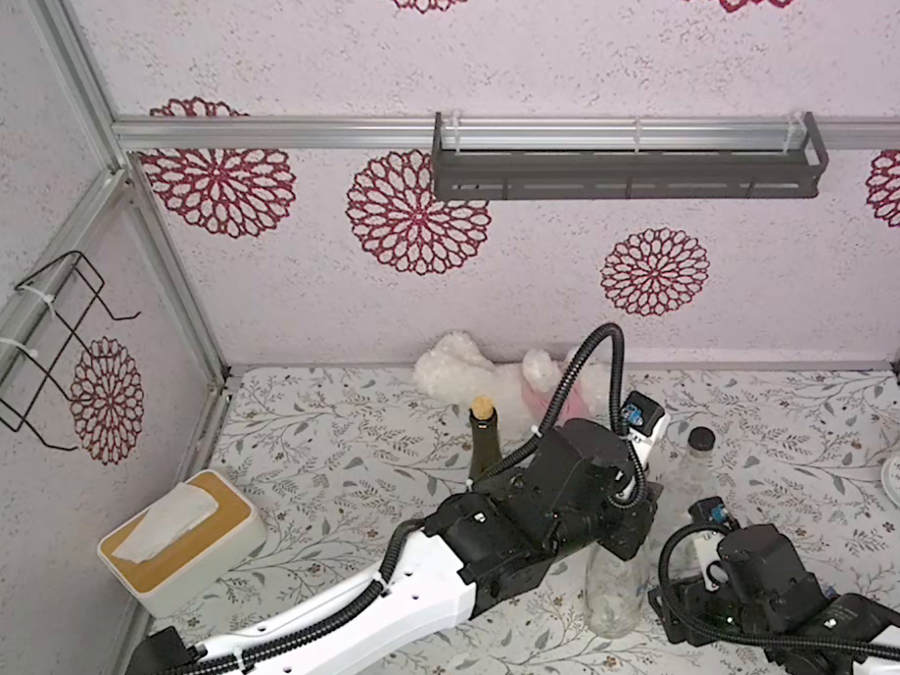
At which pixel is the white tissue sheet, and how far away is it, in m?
(181, 507), 0.990 m
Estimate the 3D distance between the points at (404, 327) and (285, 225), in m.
0.24
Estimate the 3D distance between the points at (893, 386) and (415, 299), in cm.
80.8
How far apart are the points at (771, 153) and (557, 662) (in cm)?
71.7
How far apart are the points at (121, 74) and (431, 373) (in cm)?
53.2
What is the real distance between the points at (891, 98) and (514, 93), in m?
0.48
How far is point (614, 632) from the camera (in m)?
0.93
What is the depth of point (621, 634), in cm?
92.8
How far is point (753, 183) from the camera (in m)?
0.89
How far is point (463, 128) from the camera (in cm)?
93.6
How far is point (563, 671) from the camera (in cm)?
90.4
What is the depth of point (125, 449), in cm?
101.8
